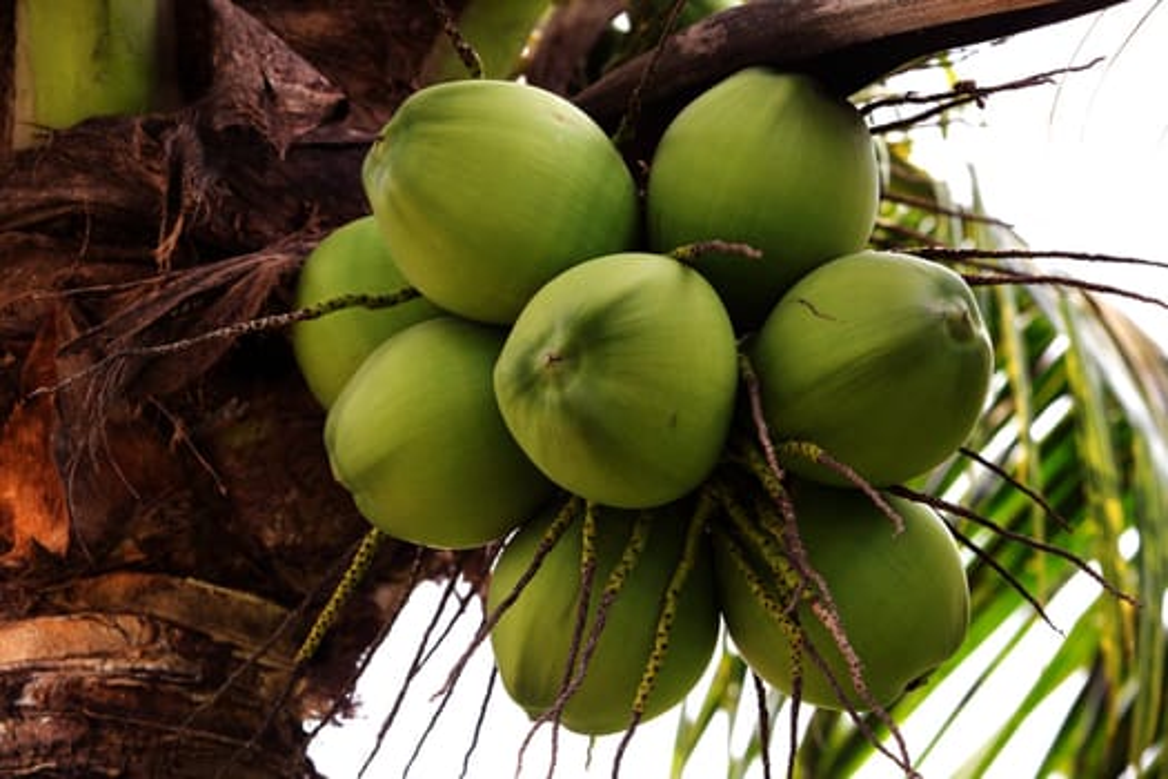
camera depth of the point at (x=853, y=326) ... 1.7 m
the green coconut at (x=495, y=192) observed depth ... 1.8 m
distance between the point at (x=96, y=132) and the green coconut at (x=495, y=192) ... 0.5 m
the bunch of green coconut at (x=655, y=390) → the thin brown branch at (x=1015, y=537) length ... 0.3 m
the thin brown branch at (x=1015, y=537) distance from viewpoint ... 1.9 m
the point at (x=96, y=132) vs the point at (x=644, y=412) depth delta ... 0.4 m
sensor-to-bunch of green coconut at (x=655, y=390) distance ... 1.7 m
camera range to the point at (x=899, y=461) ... 1.8 m
